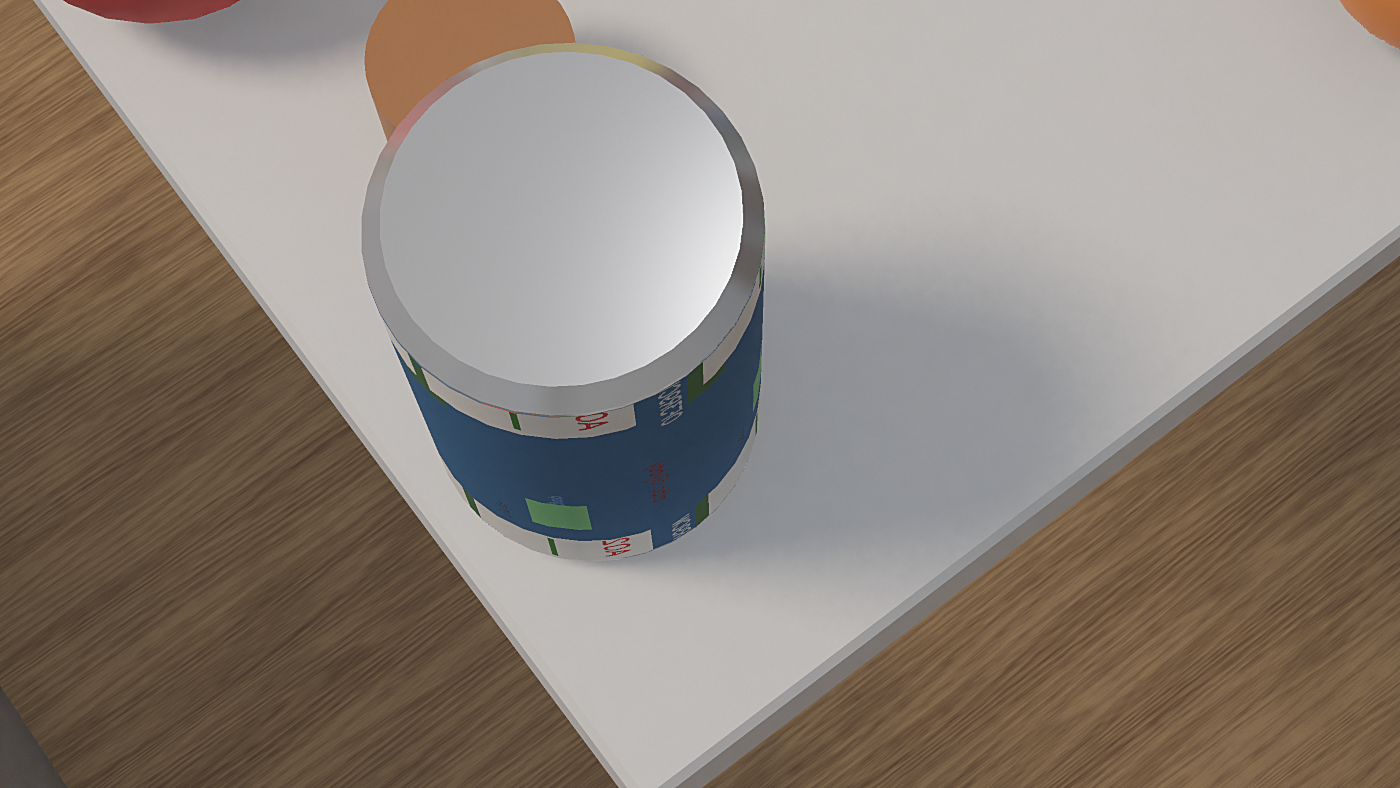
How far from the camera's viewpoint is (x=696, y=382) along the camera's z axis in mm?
405

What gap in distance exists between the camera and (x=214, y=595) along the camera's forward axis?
130.7 cm

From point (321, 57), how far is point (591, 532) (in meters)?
0.147

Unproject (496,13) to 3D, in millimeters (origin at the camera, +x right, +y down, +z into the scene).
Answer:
(-46, -86, 501)

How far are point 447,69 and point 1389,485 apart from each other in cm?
95.2

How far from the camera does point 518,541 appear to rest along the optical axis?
489mm

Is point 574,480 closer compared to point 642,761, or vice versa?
point 574,480

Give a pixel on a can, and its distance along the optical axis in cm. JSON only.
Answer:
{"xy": [575, 294], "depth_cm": 39.7}

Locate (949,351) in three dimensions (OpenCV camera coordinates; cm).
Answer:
(5.7, -1.0, 50.9)

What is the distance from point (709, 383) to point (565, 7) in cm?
16.1

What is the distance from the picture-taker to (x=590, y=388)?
39.2 cm

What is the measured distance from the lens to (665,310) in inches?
15.58

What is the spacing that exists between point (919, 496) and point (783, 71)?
0.110m

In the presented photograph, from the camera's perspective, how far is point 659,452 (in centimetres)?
42.8

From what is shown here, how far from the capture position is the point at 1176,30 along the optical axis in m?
0.535

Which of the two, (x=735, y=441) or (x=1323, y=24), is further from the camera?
(x=1323, y=24)

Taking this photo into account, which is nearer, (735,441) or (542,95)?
(542,95)

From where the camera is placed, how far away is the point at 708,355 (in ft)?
1.305
